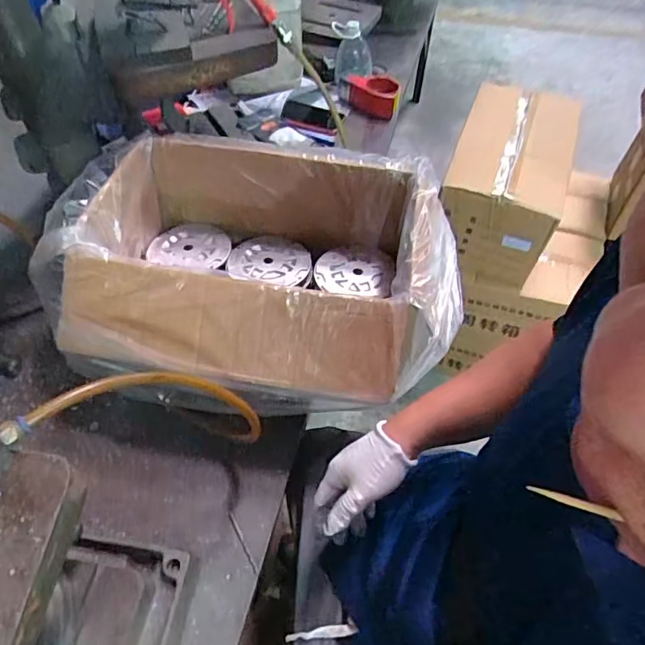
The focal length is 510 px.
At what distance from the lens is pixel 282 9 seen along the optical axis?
1006mm

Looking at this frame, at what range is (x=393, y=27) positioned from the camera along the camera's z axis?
1.67 meters

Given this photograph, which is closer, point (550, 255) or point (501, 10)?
point (550, 255)

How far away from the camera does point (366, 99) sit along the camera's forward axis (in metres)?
1.13

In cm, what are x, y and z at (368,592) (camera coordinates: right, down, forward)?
(5.0, 29.5, 56.1)

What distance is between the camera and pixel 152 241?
86.0 centimetres

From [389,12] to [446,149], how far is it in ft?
2.35

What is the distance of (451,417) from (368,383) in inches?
5.05

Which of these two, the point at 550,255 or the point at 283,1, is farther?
the point at 550,255

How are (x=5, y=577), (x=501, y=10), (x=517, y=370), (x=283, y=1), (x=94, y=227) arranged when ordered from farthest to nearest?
(x=501, y=10)
(x=283, y=1)
(x=94, y=227)
(x=517, y=370)
(x=5, y=577)

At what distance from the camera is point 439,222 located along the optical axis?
718 mm

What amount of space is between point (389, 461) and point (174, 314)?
0.31 meters

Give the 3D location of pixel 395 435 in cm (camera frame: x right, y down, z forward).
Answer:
(7.6, 11.8, 53.3)

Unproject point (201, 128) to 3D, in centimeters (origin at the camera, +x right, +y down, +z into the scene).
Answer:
(-24.9, -39.9, 105.4)

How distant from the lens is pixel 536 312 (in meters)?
1.21

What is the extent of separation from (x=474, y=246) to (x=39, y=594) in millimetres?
1016

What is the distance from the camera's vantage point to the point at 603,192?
129.3 cm

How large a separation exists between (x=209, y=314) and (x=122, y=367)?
143 millimetres

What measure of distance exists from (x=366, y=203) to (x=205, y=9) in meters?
0.40

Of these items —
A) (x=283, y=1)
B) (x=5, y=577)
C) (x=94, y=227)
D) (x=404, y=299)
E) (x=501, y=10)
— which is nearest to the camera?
(x=5, y=577)

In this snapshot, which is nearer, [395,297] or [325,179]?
[395,297]

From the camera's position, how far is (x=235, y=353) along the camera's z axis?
0.62 m

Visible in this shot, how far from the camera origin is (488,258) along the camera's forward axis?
1.15 meters
